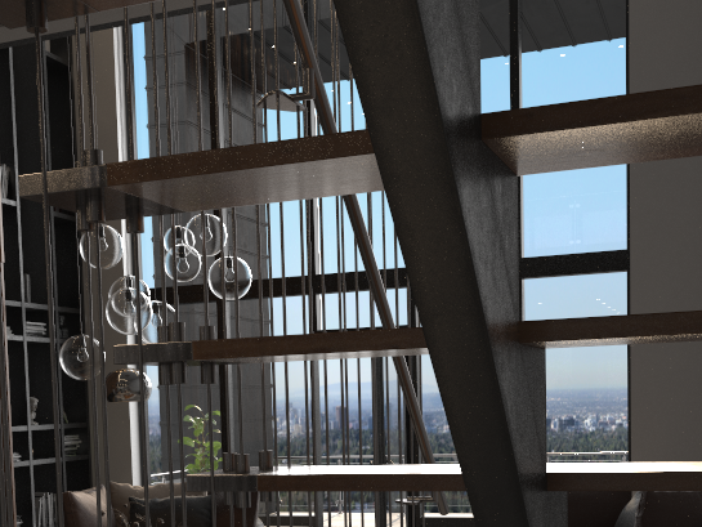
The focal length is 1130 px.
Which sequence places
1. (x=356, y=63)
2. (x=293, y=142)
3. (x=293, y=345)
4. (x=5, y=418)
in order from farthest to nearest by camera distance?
(x=293, y=345) > (x=293, y=142) > (x=5, y=418) > (x=356, y=63)

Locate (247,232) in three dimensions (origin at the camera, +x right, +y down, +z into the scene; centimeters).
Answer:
(-90, -26, 1007)

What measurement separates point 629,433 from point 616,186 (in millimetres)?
1892

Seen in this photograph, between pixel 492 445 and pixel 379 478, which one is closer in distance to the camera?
pixel 492 445

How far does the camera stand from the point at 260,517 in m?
9.65

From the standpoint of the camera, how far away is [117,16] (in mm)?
3631

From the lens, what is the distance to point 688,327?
1.50m

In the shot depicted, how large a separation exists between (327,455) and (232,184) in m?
1.03

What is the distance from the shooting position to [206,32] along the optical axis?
10.3 metres

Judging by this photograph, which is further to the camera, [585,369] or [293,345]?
[585,369]

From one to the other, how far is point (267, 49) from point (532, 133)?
903 cm

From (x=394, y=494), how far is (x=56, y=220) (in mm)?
3863

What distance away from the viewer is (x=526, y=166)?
1.53m

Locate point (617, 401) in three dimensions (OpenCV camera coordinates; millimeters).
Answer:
(2068, 1078, 8968)

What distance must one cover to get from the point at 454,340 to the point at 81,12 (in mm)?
648

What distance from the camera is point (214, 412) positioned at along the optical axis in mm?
9998

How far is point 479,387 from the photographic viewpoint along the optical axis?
1.42 metres

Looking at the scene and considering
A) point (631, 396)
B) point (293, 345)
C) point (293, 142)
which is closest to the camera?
point (293, 142)

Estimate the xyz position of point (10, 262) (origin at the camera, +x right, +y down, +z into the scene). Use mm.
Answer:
(-2808, -27, 9320)

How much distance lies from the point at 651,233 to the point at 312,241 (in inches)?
107

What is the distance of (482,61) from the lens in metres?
9.59

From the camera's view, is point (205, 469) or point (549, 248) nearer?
point (549, 248)

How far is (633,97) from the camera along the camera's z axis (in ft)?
4.32
